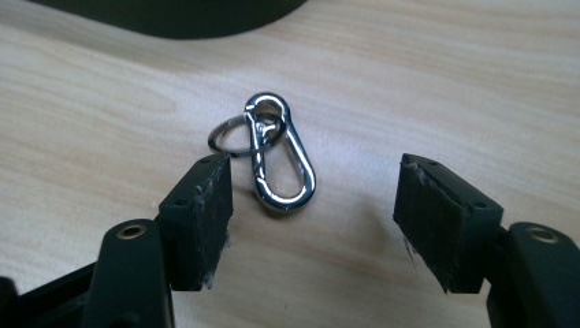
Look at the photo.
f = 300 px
**Question:** What gripper opening do I need for the silver carabiner clip? Roughly is fine.
**Answer:** 2 cm

